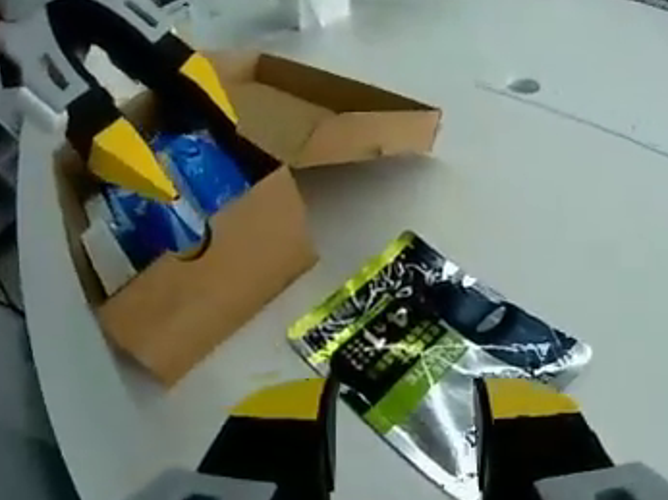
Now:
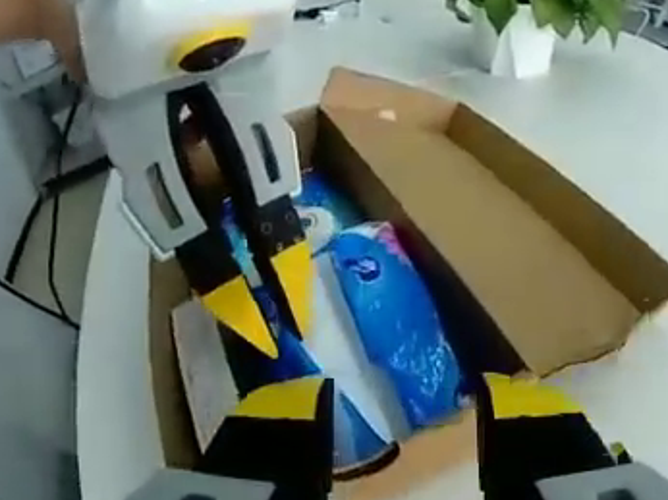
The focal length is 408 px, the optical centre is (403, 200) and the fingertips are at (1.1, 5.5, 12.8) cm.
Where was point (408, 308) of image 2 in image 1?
[222, 171]
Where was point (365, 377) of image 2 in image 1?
[198, 213]
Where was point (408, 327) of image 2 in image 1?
[223, 181]
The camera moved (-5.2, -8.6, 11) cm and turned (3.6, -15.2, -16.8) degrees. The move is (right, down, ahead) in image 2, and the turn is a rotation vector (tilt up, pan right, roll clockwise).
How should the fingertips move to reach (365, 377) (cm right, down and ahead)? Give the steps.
Match in image 1: (198, 213)
Lens distortion: too large to triangulate
Estimated depth ≈ 17.7 cm
Right of the camera ≈ -1.8 cm
Down from the camera ≈ 8.3 cm
From the fingertips = (right, down, depth) − fingertips = (-1.8, 8.3, 17.7) − (1.1, 5.5, 12.8) = (-2.9, 2.8, 4.9) cm
Between the fingers? no
